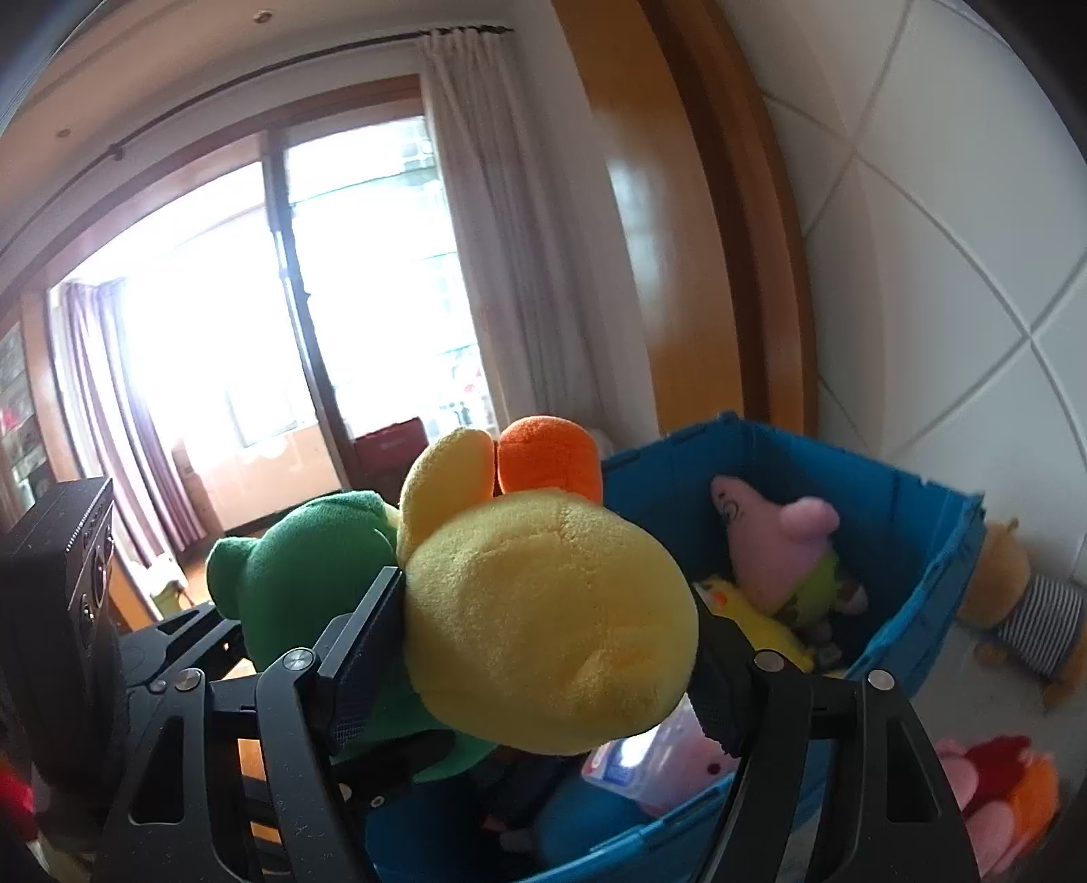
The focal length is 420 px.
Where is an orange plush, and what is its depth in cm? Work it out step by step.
Pixel: (541, 452)
Endpoints: (497, 450), (599, 463)
Size in the image = sqrt((599 - 497)^2 + (463 - 450)^2) = 103 px
Physical size ≈ 3.2 cm
Distance from the camera = focal length * physical size / size in the image = 420 * 3.2 / 103 = 13.0 cm
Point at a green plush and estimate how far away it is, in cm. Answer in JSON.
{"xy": [314, 565], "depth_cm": 12.3}
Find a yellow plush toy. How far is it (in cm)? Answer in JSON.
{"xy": [552, 623], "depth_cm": 7.6}
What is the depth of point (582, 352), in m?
1.531
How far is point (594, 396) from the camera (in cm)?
160.1
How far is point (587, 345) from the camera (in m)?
1.537
